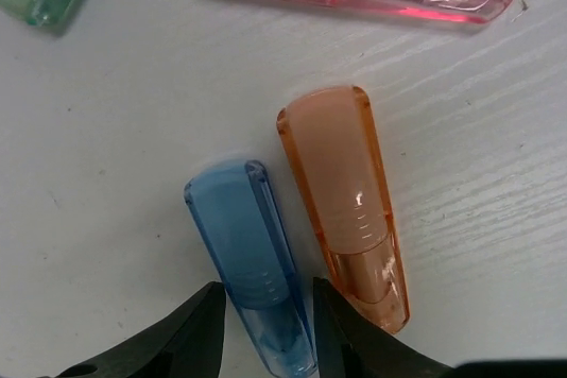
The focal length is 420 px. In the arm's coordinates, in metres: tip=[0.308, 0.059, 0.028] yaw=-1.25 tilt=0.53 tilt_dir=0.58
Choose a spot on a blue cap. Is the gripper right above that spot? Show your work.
Blue cap: pixel (228, 199)
Where the gripper would land: (268, 288)
Offset right in the image ≈ -0.010 m
Offset up in the image ≈ 0.035 m
Image right, in the arm's axes = (cos(yaw), sin(yaw)) = (cos(-1.25), sin(-1.25)) = (0.315, -0.949)
Image up, in the arm's axes = (-sin(yaw), cos(yaw)) = (0.949, 0.315)
Move = offset right × image right + offset up × image up = -0.010 × (0.315, -0.949) + 0.035 × (0.949, 0.315) = (0.030, 0.021) m
New position = tip + move = (0.308, 0.059) + (0.030, 0.021) = (0.338, 0.080) m
Length of the move = √(0.030² + 0.021²) = 0.037 m
Lined up (within 0.02 m)? 0.037 ≥ 0.02, so no
